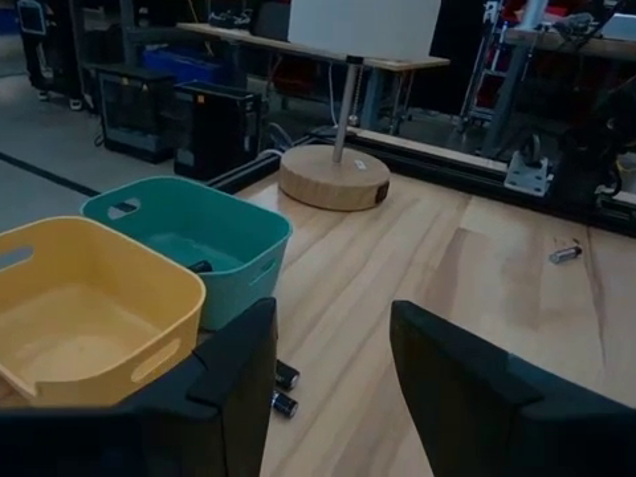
Operator: distance from camera to the yellow tray located at (65, 312) (m)? Tell me briefly.
Robot: Around 0.30 m.
Operator: How far away does the spot at pixel (51, 113) sit from the point where this was shot (m)? Answer in a sentence.
Robot: I'd say 3.39 m.
Operator: How much further from the camera does the spot at pixel (51, 133) appear to be than the spot at pixel (537, 241) (m)? Tell me briefly.
Robot: About 2.51 m.
